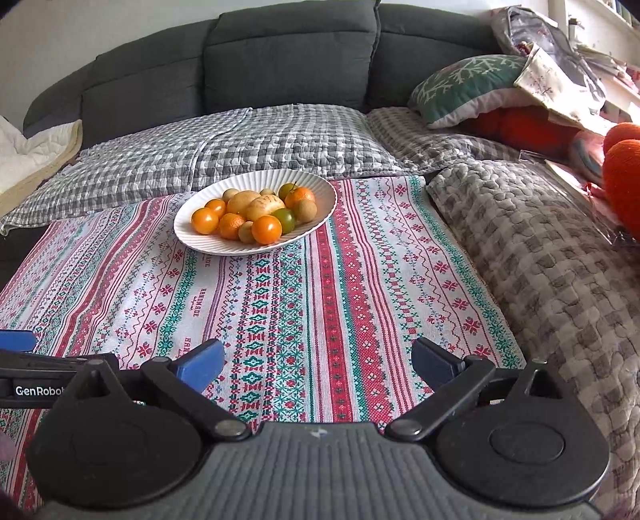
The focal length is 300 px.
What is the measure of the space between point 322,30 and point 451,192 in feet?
2.485

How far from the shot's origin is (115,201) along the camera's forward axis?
1.596 feet

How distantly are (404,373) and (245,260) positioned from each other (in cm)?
20.8

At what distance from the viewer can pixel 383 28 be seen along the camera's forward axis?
733 mm

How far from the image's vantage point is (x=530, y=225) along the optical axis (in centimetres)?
27.1

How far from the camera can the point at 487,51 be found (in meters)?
0.682

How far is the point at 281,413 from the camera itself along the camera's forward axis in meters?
0.200

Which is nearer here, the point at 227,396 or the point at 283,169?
the point at 227,396

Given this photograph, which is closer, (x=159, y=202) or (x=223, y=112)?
(x=159, y=202)

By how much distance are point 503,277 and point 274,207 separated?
0.911 feet

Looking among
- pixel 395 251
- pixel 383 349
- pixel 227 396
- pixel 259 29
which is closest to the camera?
pixel 227 396

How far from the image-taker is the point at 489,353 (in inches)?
8.74

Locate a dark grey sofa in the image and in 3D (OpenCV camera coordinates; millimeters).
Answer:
(292, 60), at (-79, -673, 773)

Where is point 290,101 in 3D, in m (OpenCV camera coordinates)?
(-0.086, -0.543, 0.839)

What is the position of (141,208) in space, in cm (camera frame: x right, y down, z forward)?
(-31.7, -11.5, 46.3)

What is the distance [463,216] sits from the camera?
373mm

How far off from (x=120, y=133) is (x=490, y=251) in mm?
1218

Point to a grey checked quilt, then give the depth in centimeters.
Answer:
[248, 144], 51.7 centimeters

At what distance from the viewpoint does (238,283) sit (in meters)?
0.318
